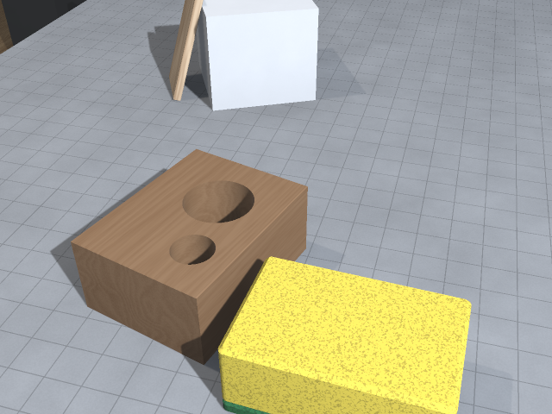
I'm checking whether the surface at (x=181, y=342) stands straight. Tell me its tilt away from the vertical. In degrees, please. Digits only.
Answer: 0
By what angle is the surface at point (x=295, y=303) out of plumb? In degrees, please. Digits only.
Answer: 90
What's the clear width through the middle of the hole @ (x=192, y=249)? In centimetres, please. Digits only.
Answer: 2.1
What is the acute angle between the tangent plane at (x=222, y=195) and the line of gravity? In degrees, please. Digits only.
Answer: 0
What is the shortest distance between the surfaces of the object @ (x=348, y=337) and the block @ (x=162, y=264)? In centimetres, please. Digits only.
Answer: 0.9
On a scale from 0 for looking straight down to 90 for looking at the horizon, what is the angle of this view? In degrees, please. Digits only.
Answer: 53
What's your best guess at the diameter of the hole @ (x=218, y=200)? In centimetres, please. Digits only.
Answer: 3.7
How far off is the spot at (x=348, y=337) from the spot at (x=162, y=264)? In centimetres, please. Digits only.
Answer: 9.1
